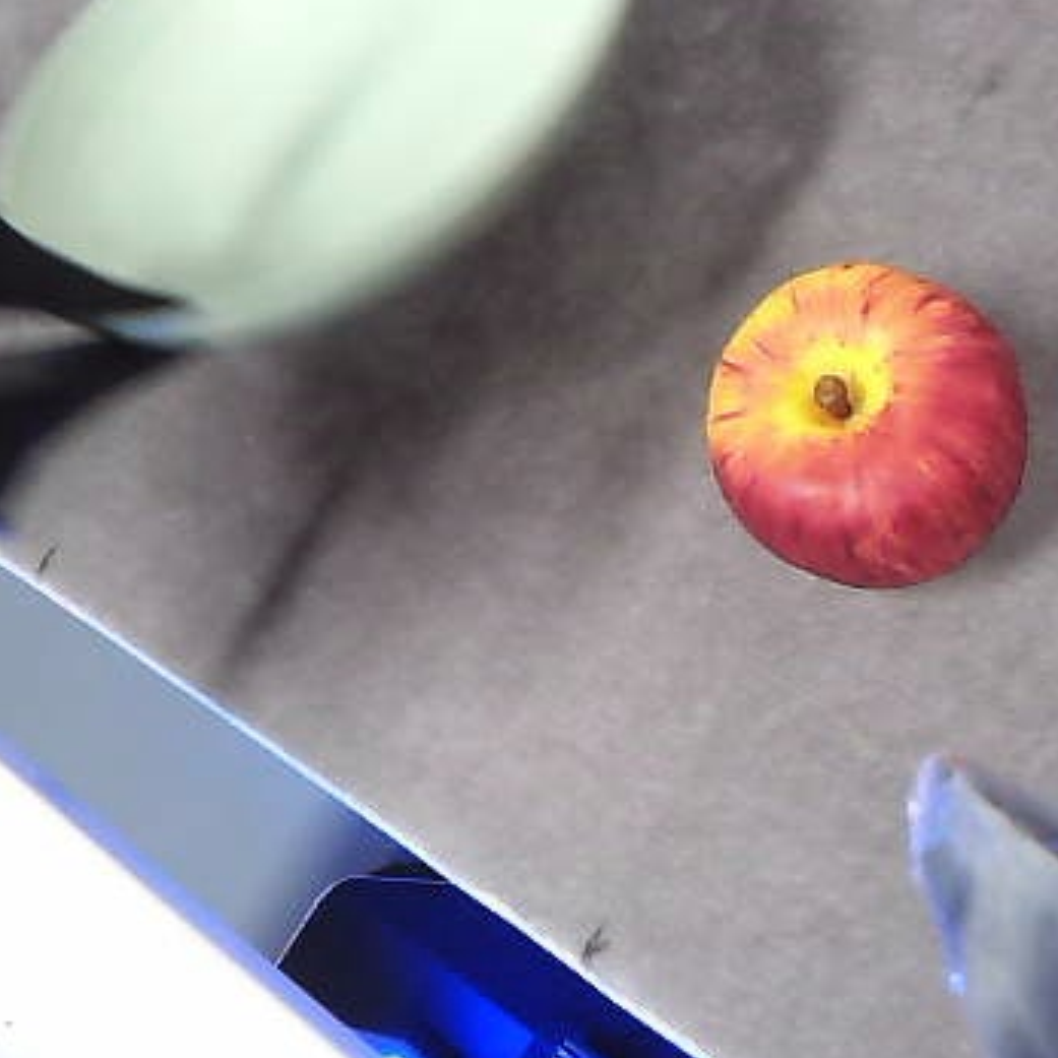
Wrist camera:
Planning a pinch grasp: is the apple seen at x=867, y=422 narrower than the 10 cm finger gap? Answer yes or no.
yes
